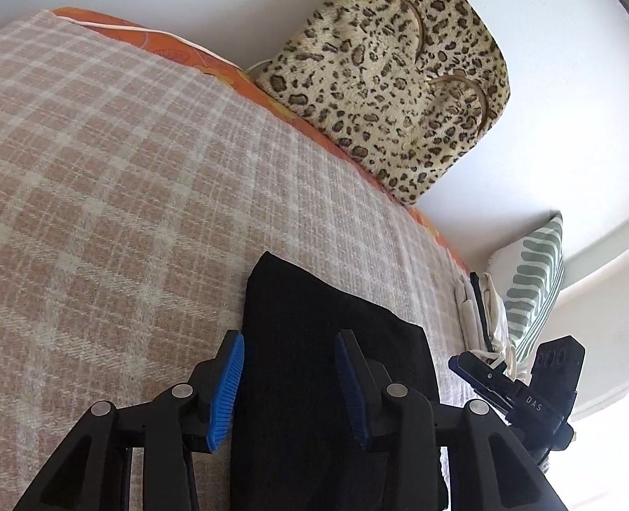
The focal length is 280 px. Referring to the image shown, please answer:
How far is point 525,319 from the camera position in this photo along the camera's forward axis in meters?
0.707

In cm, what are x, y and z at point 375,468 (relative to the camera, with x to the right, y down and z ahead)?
(5.1, 16.0, 16.5)

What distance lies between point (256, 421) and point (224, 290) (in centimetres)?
7.9

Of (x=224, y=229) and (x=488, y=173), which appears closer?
(x=224, y=229)

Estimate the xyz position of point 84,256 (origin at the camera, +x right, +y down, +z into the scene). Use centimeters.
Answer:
(-11.6, 0.0, 10.8)

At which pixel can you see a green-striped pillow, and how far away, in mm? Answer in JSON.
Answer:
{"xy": [532, 281], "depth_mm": 728}

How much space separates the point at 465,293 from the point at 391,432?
0.511m

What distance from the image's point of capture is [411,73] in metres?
0.351

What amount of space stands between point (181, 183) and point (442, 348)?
377mm

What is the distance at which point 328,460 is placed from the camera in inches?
5.89

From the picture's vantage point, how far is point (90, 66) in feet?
0.484

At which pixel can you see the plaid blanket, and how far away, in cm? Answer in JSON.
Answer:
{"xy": [89, 181], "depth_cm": 12.3}

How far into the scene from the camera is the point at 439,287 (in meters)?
0.447

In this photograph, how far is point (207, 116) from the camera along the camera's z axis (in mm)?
225

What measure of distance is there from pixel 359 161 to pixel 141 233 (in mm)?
362

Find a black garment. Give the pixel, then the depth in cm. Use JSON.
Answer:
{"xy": [327, 350], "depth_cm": 19.1}

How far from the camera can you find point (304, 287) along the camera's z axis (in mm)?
197

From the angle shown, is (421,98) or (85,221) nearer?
(85,221)

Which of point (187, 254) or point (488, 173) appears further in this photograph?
point (488, 173)

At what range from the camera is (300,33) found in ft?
0.961

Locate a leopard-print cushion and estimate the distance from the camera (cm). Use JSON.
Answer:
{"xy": [391, 81], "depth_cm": 35.6}
